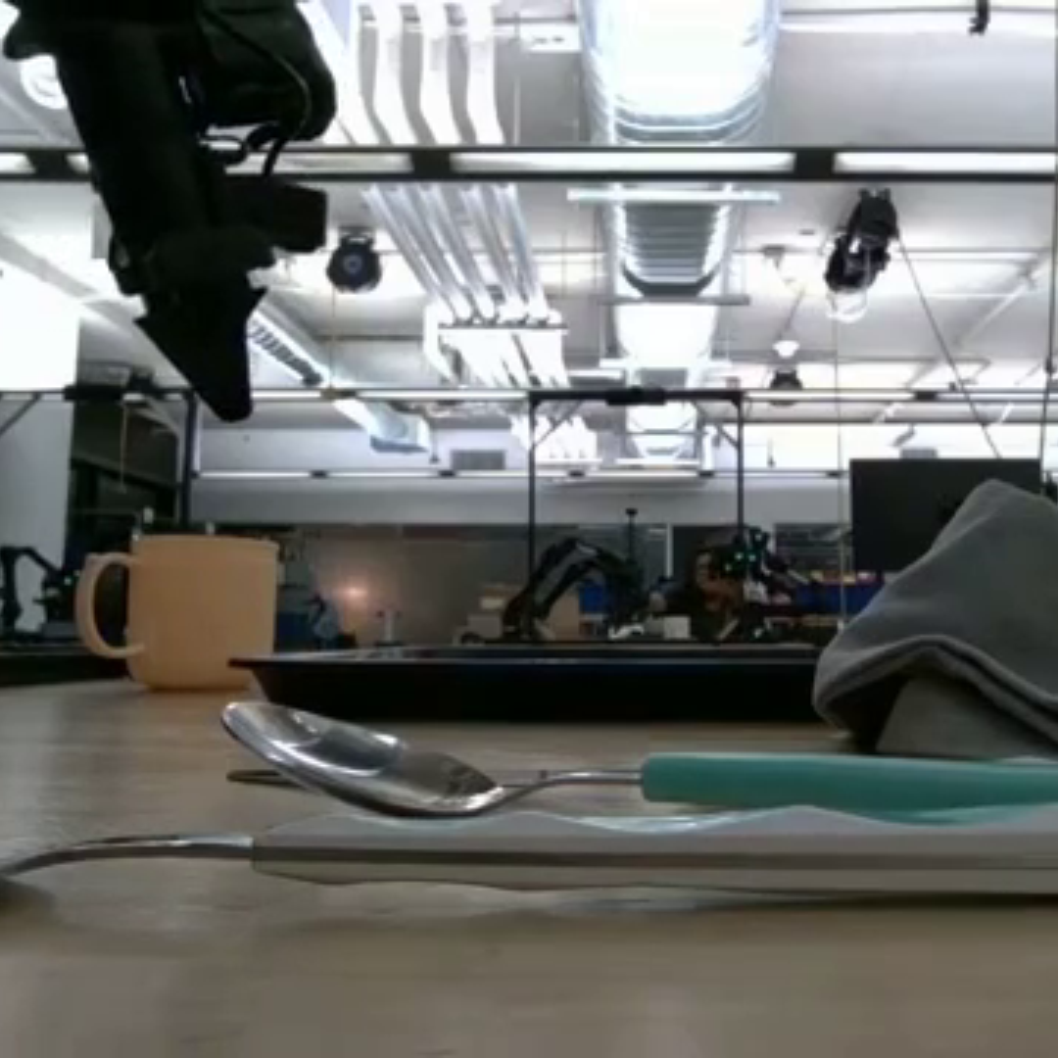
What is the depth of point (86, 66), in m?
0.48
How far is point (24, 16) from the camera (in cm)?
46.5
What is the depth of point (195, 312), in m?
0.51
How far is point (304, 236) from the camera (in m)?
0.54
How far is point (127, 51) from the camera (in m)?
0.48
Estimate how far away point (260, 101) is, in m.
0.53
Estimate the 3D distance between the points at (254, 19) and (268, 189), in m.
0.09
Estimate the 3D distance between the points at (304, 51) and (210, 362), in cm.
18.1
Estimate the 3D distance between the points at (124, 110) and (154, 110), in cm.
1.4
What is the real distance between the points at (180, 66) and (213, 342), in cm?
15.6
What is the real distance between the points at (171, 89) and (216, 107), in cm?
4.1
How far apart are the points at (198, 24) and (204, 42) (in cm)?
1.0
